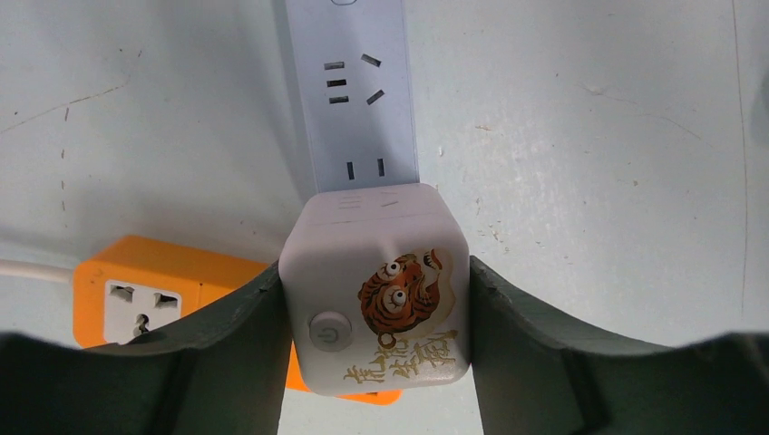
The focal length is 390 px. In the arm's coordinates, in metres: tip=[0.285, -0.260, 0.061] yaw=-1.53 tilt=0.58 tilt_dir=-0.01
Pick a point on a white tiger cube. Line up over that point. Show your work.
White tiger cube: pixel (376, 313)
Spot straight below the gripper: (383, 267)
Error right in the image ≈ -0.003 m
Error up in the image ≈ 0.000 m
Image right, in the arm's axes = (cos(yaw), sin(yaw)) = (cos(-1.53), sin(-1.53)) = (0.041, -0.999)
Image up, in the arm's axes = (-sin(yaw), cos(yaw)) = (0.999, 0.041)
Move = error right * image right + error up * image up = -0.003 * (0.041, -0.999) + 0.000 * (0.999, 0.041) = (0.000, 0.003) m
Target = tip + move = (0.285, -0.260) + (0.000, 0.003) = (0.285, -0.257) m
Length of the move = sqrt(0.000^2 + 0.003^2) = 0.003 m
Lined up to begin with (within 0.02 m)? 0.003 < 0.02, so yes
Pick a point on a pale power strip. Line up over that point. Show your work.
Pale power strip: pixel (349, 91)
Spot straight below the gripper: (383, 267)
Error right in the image ≈ -0.011 m
Error up in the image ≈ 0.065 m
Image right, in the arm's axes = (cos(yaw), sin(yaw)) = (cos(-1.53), sin(-1.53)) = (0.041, -0.999)
Image up, in the arm's axes = (-sin(yaw), cos(yaw)) = (0.999, 0.041)
Move = error right * image right + error up * image up = -0.011 * (0.041, -0.999) + 0.065 * (0.999, 0.041) = (0.064, 0.014) m
Target = tip + move = (0.285, -0.260) + (0.064, 0.014) = (0.349, -0.246) m
Length of the move = sqrt(0.064^2 + 0.014^2) = 0.066 m
Lined up to begin with (within 0.02 m)? 0.066 >= 0.02, so no
